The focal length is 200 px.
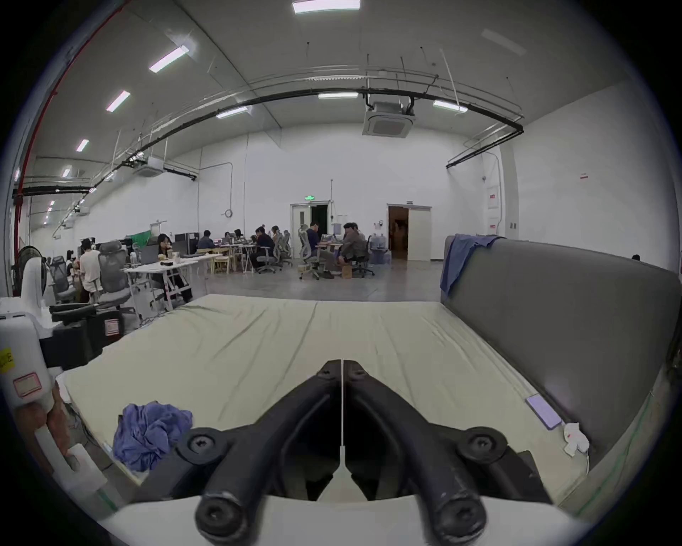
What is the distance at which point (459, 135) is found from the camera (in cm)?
615.0

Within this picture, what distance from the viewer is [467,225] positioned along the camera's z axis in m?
6.892

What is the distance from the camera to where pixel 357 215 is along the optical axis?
23.296 feet

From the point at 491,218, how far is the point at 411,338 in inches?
316.97

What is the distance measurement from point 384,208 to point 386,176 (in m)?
1.212

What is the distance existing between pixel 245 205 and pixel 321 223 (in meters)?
3.203

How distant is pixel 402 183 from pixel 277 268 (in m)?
5.323

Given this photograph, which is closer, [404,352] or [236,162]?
[404,352]

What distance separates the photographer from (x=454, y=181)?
659.2 cm

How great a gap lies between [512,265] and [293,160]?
7.859 m

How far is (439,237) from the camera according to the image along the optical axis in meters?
7.081

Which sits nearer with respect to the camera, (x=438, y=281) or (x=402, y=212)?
(x=438, y=281)

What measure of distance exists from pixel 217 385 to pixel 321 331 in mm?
580

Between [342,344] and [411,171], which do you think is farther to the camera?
[411,171]

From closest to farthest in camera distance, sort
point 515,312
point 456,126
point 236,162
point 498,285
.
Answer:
point 515,312 < point 498,285 < point 456,126 < point 236,162

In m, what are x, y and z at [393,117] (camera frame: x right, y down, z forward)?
(1.035, -3.039, 3.106)

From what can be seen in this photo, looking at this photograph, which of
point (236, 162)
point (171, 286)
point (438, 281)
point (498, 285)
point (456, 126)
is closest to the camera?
point (498, 285)

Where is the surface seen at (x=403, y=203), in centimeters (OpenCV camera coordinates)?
(231.0, -255.1, 692.5)

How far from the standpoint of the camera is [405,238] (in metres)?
7.303

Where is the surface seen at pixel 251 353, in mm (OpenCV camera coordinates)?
(-387, 350, 780)

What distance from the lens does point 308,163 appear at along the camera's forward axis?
679.3cm

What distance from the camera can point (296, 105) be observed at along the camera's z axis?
197.08 inches

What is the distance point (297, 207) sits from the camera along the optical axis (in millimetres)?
7148
